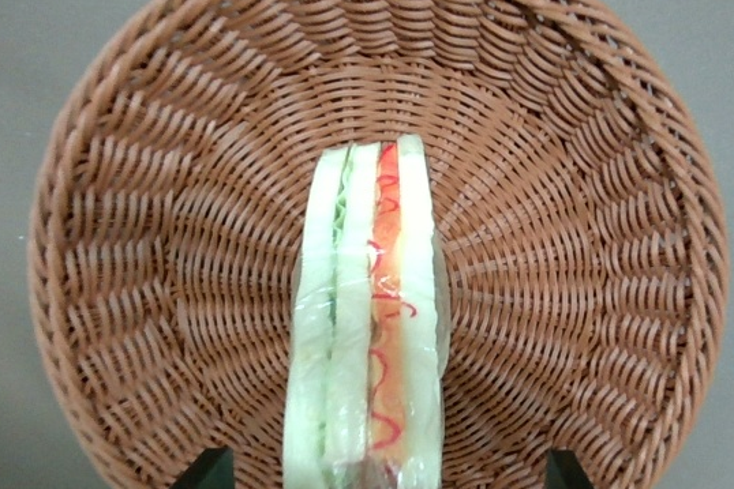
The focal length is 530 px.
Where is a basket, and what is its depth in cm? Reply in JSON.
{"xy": [607, 241], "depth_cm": 25.7}
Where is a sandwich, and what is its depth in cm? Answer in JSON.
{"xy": [364, 350], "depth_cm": 17.3}
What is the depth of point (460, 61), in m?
0.242
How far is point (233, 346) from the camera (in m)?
0.270
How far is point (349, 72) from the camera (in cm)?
24.6
